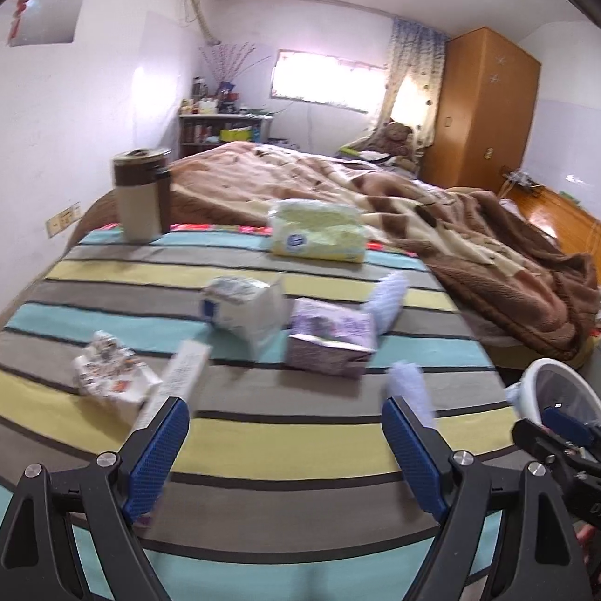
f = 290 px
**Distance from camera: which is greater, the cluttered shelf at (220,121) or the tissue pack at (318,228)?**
The cluttered shelf is more distant.

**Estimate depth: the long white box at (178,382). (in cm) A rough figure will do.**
17 centimeters from the camera.

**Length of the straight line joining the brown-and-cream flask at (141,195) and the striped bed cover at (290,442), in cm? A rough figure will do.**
Looks like 34 centimeters.

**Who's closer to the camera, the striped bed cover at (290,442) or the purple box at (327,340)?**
Closer: the striped bed cover

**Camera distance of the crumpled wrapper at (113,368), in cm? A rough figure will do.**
The depth is 18 centimeters.

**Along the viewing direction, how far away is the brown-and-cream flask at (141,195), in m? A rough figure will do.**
It's about 0.31 meters away.

